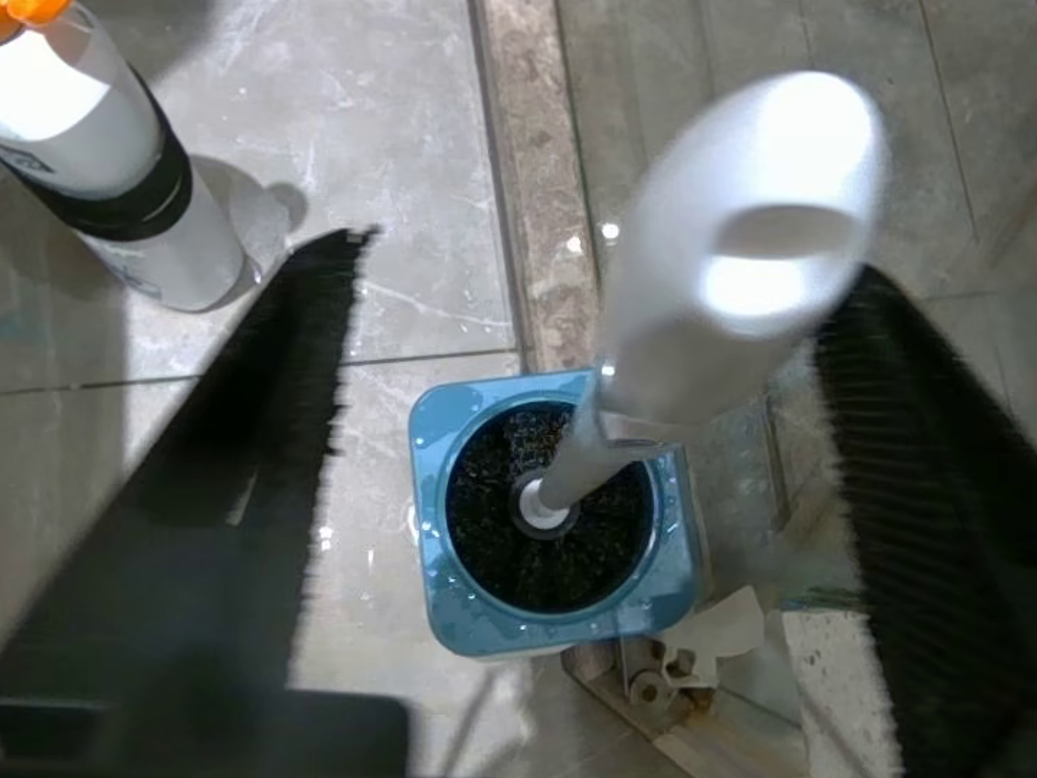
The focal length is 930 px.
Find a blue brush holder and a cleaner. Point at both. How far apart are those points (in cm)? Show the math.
Blue brush holder: pixel (481, 626), depth ≈ 33.3 cm
Cleaner: pixel (46, 92), depth ≈ 30.6 cm
Offset in the image plane ≈ 23.4 cm
Depth offset = 33.3 - 30.6 = 2.7 cm
Distance = sqrt(offset in the image plane^2 + depth offset^2) = sqrt(23.4^2 + 2.7^2) = 23.6 cm
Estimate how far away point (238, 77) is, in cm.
56.8
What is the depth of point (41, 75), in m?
0.30
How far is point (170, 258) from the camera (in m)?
0.44
